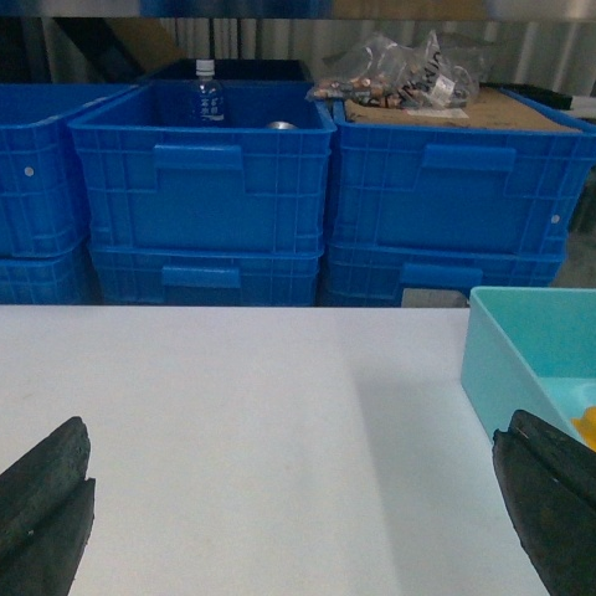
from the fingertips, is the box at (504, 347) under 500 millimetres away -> Yes
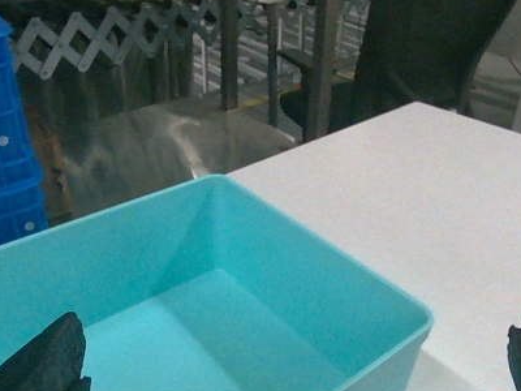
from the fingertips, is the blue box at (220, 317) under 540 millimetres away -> Yes
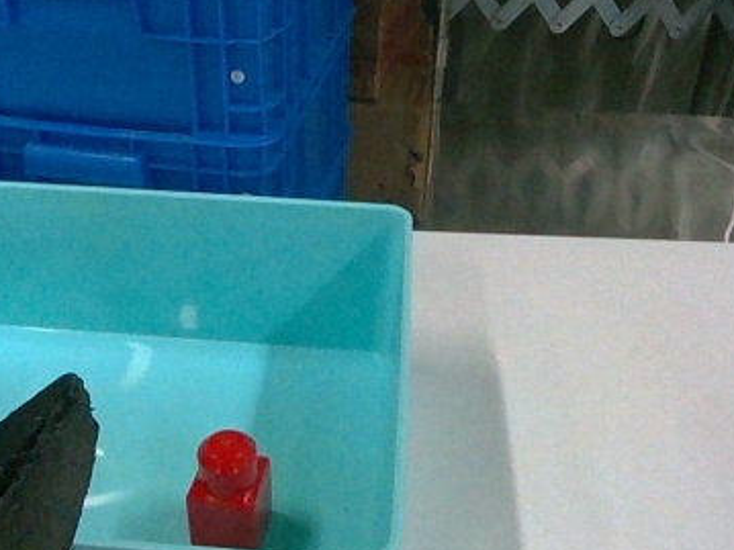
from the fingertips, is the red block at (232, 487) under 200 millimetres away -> No
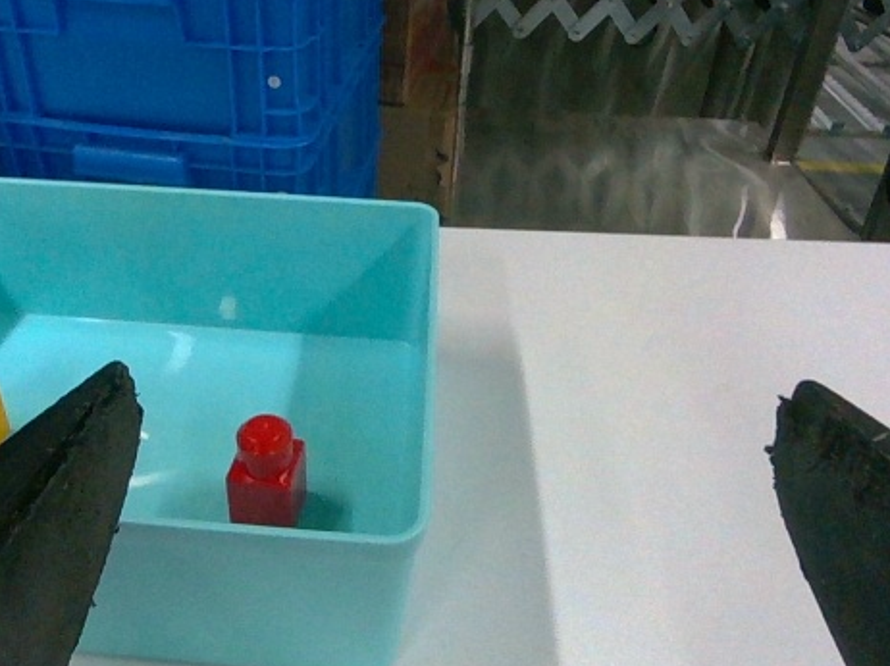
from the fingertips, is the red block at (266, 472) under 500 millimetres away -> Yes
